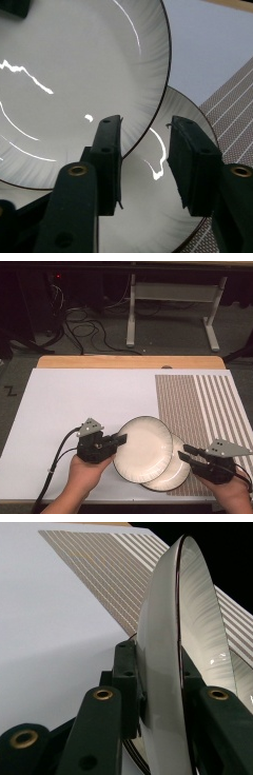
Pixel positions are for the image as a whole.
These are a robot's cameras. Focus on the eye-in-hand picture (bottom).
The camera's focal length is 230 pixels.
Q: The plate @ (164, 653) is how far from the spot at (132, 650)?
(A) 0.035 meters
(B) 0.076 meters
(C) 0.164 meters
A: (A) 0.035 meters
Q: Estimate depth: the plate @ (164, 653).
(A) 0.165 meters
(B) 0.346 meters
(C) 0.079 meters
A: (C) 0.079 meters
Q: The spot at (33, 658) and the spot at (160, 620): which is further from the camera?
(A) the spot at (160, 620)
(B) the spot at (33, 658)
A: (B) the spot at (33, 658)
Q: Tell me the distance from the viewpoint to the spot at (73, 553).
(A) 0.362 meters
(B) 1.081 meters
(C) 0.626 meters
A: (A) 0.362 meters
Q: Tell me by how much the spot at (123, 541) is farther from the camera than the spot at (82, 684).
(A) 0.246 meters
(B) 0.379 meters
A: (A) 0.246 meters
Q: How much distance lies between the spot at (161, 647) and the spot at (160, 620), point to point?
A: 0.010 meters
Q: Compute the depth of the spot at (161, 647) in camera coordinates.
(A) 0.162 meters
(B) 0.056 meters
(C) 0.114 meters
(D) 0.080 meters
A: (D) 0.080 meters
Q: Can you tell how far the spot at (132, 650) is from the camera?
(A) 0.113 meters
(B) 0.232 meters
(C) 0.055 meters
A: (A) 0.113 meters
